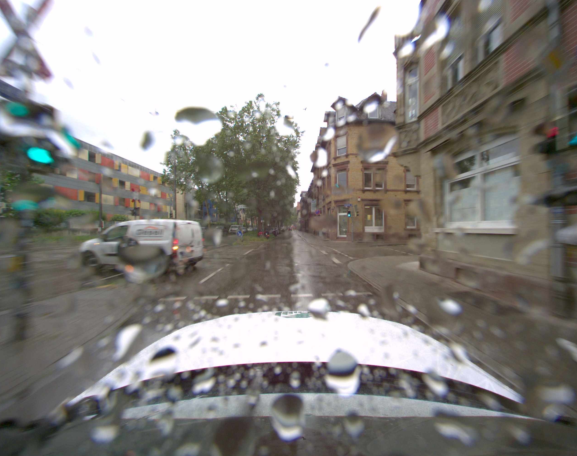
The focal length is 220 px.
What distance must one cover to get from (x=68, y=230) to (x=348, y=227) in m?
28.3

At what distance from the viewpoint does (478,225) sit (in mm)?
5099

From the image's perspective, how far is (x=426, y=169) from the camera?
21.6 feet

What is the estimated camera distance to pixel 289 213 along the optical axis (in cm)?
7897

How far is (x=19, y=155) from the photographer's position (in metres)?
2.93

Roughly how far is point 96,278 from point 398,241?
822 inches

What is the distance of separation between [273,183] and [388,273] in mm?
22923

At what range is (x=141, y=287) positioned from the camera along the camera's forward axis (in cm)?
559

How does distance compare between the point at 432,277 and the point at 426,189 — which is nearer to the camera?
the point at 432,277

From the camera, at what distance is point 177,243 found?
279 inches

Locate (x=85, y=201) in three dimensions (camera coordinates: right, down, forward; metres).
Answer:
(-27.27, -3.44, 29.85)

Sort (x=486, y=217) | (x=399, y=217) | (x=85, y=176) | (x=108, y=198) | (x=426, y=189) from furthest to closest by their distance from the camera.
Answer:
1. (x=108, y=198)
2. (x=85, y=176)
3. (x=399, y=217)
4. (x=426, y=189)
5. (x=486, y=217)

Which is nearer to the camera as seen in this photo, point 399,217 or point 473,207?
point 473,207

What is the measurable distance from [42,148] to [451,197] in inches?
335

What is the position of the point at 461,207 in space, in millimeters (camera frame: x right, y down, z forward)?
(4500, -540, 5734)

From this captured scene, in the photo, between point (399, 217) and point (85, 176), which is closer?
point (399, 217)

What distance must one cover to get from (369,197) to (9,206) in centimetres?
3100

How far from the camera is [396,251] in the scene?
1257 centimetres

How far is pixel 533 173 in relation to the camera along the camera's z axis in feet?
12.0

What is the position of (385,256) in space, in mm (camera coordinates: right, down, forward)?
(4660, 1373, 10577)

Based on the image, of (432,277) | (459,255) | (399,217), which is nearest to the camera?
(459,255)

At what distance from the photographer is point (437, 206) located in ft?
20.4

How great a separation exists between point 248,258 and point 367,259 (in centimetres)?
1411
